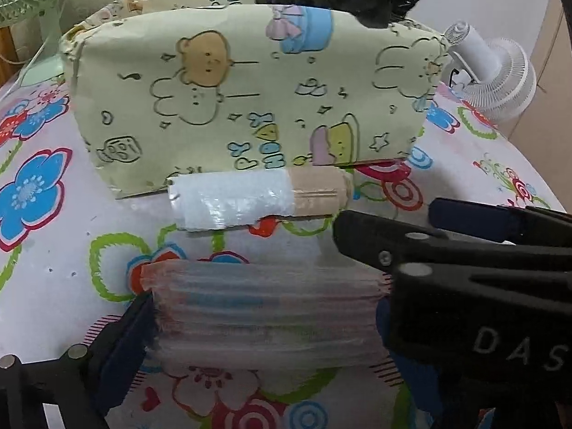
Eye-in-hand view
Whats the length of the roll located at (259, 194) 94 mm, roughly.
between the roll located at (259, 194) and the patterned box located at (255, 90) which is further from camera I'd go with the roll.
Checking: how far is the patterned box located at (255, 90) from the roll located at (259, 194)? That's roughly 50 mm.
